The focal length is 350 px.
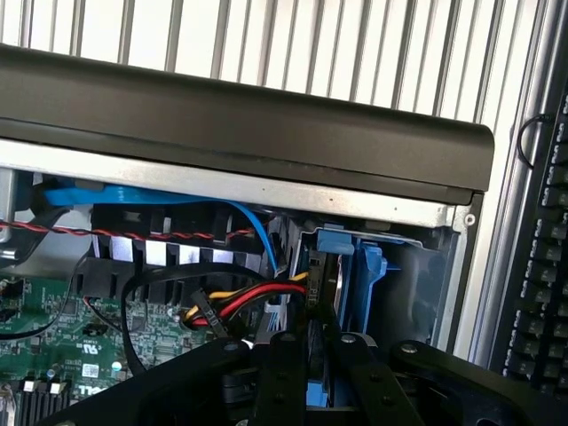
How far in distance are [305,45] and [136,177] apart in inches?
9.05

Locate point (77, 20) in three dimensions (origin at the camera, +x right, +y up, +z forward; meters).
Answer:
(-0.176, 0.168, 0.295)

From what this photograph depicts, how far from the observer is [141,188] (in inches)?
5.89

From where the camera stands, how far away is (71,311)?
295mm

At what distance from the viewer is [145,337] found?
30.2cm

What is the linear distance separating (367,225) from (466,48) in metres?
0.26

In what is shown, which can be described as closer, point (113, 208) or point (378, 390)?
point (378, 390)

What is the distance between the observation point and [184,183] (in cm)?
14.3

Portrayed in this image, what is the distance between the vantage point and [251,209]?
7.47 inches

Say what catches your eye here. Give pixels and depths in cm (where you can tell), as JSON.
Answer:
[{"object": "disk", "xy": [320, 293], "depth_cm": 16.6}, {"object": "keyboard", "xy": [546, 275], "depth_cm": 30.3}, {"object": "blue ribbon cable", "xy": [177, 199]}]

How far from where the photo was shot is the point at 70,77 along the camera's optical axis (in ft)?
0.44

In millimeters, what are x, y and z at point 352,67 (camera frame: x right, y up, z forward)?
(62, 135, 313)

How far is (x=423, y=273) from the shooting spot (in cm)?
19.2

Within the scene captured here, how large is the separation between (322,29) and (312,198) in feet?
0.75

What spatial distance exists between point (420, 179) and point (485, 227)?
0.24 meters

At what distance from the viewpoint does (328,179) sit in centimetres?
14.6

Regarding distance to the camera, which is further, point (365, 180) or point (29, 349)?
point (29, 349)

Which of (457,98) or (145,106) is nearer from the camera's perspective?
(145,106)
